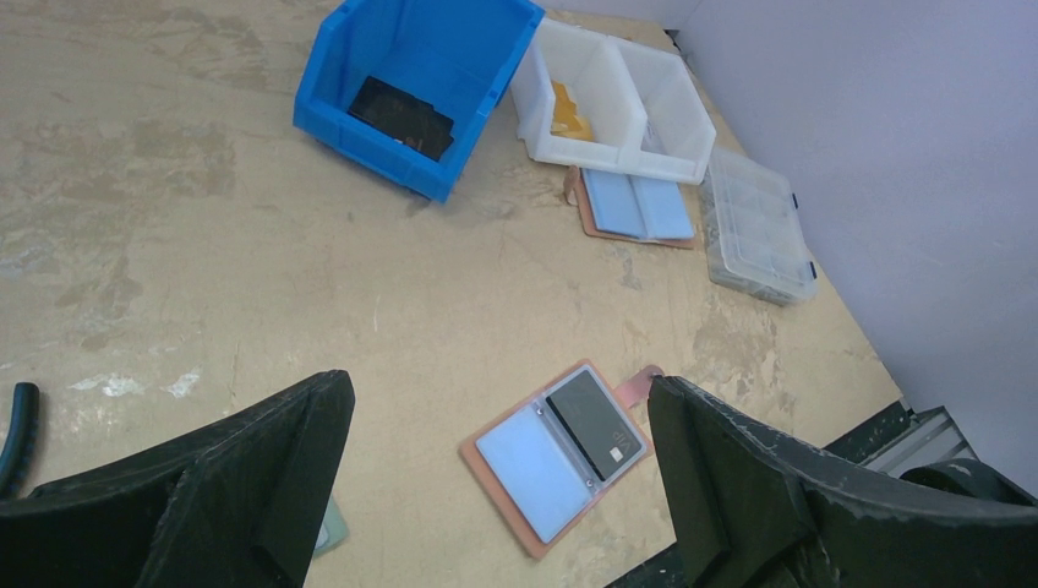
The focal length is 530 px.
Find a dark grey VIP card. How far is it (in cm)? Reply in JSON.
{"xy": [607, 441], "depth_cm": 46.0}
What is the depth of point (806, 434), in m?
0.588
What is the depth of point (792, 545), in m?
0.071
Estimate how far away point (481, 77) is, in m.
0.622
